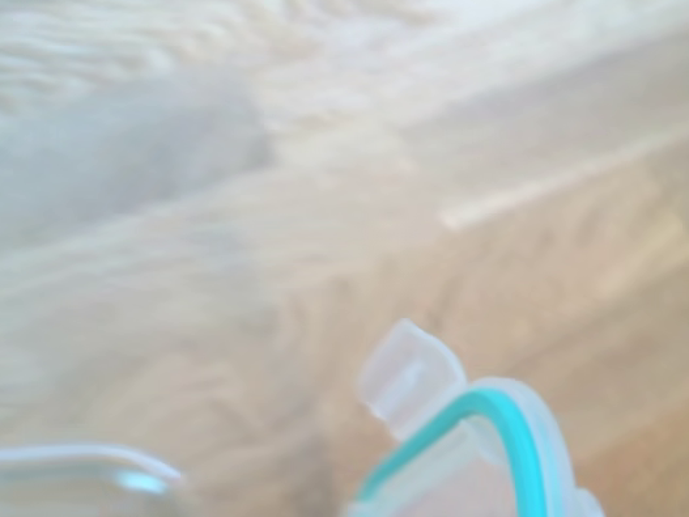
For the surface at <204, 39> versus the surface at <309, 420>, closer to the camera is the surface at <309, 420>.
The distance between the lens and the surface at <207, 368> is twenty-seven centimetres.
Relative to the camera, the surface at <626, 77> sits at a depth of thirty-seven centimetres.
The camera sees the surface at <279, 8> at a depth of thirty-three centimetres.
The distance from the camera to the surface at <370, 90> is thirty-three centimetres.
The straight-line distance between the surface at <347, 80> and the surface at <279, 8> is four centimetres.
The straight-line distance between the surface at <309, 420> and the surface at <626, 77> is twenty-two centimetres.
